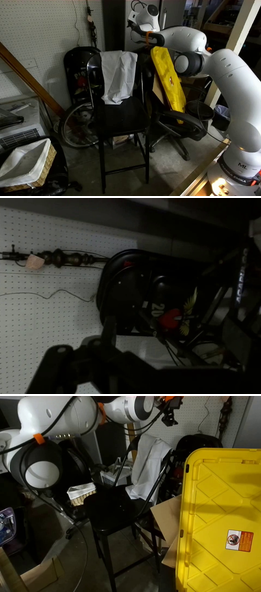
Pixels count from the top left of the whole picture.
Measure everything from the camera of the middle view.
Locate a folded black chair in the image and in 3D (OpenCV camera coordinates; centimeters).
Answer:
[131, 293], at (0.6, -1.3, 94.0)

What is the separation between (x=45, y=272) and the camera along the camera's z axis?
82.7 cm

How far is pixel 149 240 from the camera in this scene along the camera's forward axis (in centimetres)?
109.2

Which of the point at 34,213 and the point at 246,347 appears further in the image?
the point at 34,213

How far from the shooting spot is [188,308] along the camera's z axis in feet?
3.184

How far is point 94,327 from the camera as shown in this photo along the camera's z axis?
3.276 feet

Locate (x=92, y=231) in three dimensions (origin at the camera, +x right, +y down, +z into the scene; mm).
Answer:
(-174, -298, 921)

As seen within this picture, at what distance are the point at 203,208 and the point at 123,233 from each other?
43.5cm

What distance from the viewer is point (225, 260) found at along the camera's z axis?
2.332ft

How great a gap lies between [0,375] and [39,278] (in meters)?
0.415

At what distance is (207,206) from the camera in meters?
0.673

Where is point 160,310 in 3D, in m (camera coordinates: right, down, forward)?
(0.147, 0.073, 0.974)

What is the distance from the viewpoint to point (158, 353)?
123.6 centimetres

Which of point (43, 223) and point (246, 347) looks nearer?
point (246, 347)

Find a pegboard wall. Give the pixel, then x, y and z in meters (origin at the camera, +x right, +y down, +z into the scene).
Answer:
[25,320], at (-0.428, 0.101, 0.816)

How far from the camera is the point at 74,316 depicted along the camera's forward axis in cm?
93.1

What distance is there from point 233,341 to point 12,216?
0.849 meters

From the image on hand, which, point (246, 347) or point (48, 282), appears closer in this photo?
point (246, 347)

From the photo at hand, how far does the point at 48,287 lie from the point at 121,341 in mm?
472
